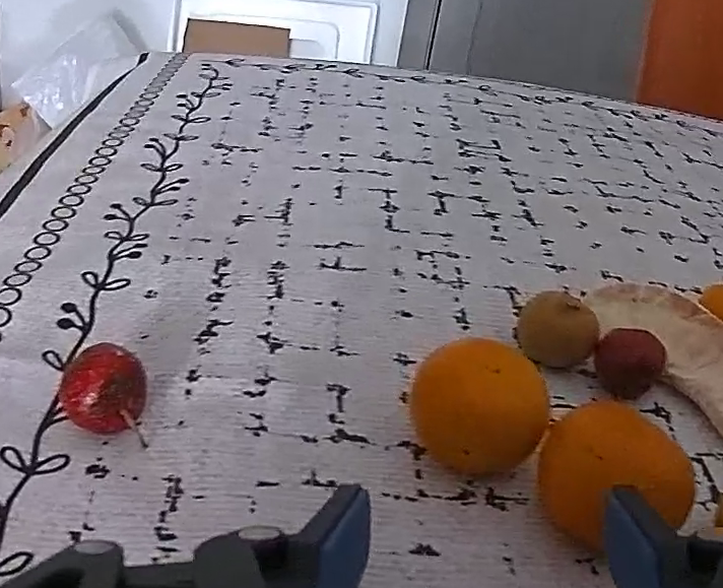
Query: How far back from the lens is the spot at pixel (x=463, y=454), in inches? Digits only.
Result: 7.8
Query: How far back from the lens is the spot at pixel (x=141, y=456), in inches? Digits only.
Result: 7.9
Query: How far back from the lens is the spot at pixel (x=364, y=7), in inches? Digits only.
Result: 65.4
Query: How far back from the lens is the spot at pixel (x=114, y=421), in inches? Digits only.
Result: 7.9
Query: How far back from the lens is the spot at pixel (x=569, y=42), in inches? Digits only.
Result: 67.1
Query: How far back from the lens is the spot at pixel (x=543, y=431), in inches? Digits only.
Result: 7.9
